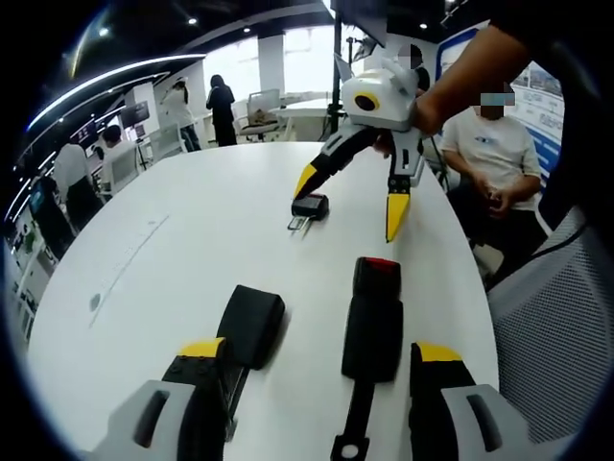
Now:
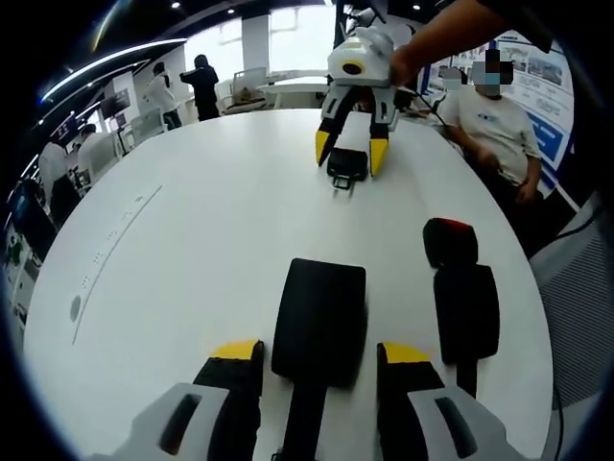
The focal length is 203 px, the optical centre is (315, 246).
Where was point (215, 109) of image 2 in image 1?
[231, 128]
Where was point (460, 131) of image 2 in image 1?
[458, 156]
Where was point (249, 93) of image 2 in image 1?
[263, 115]
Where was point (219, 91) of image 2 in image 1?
[236, 110]
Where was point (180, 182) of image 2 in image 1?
[185, 213]
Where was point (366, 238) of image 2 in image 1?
[307, 271]
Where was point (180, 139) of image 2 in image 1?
[191, 166]
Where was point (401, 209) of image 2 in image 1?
[348, 247]
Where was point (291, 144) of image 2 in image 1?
[276, 183]
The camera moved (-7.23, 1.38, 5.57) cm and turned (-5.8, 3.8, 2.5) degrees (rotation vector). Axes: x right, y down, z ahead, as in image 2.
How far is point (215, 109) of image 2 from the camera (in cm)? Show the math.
Same point in image 1: (231, 128)
Lens distortion: too large to triangulate
Estimated depth ≈ 231.1 cm
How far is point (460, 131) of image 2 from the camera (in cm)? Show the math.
Same point in image 1: (458, 156)
Lens distortion: too large to triangulate
Estimated depth ≈ 66.8 cm
